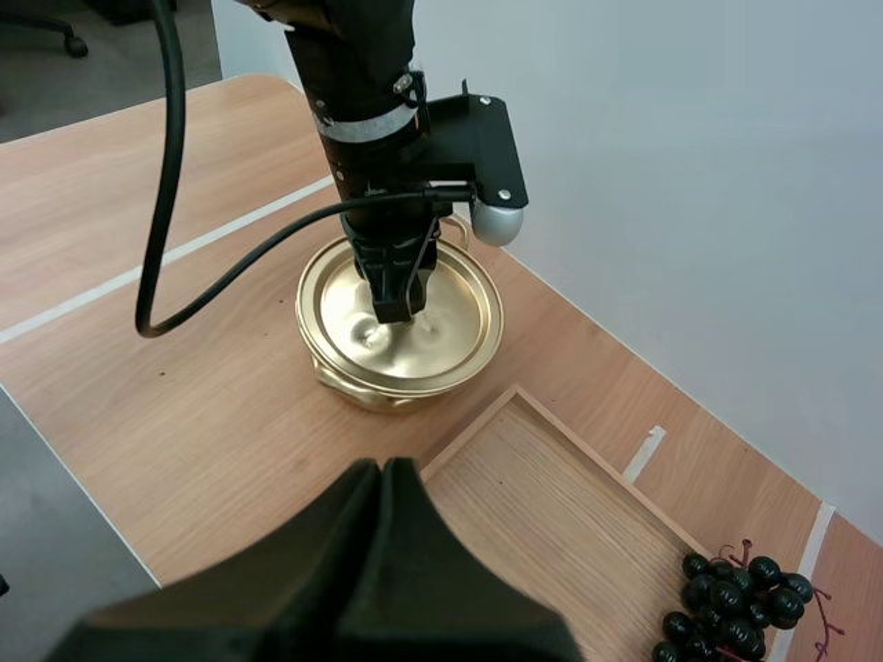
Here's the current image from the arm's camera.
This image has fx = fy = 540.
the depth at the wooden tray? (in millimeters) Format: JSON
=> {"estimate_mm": 436}
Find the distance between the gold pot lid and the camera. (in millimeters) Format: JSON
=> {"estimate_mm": 439}
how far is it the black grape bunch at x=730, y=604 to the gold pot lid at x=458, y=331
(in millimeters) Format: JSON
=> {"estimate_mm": 272}
